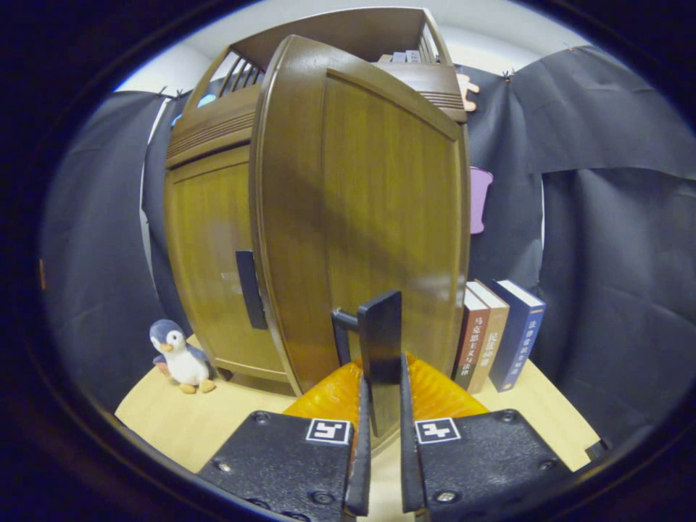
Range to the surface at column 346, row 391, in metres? 0.100 metres
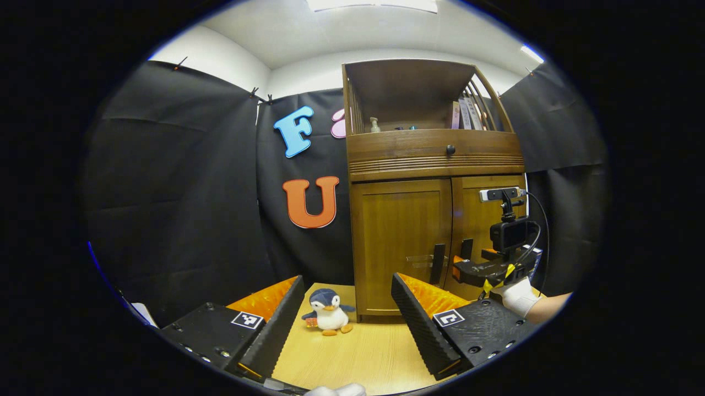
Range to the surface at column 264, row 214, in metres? 1.006 metres
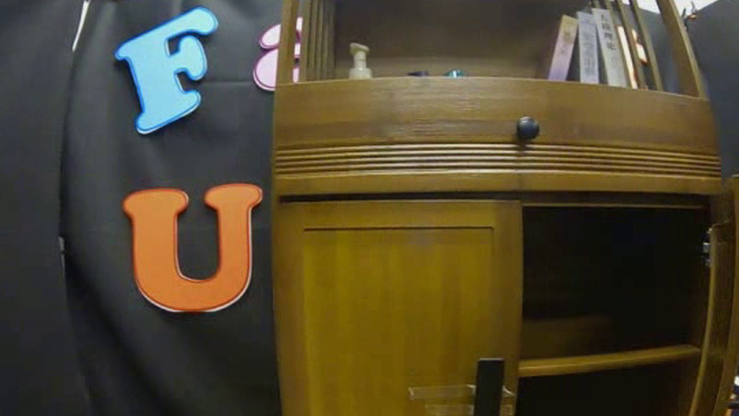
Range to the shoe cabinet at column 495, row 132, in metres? 0.491 metres
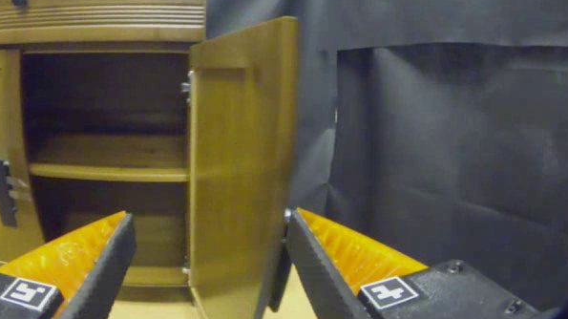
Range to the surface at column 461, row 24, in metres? 0.582 metres
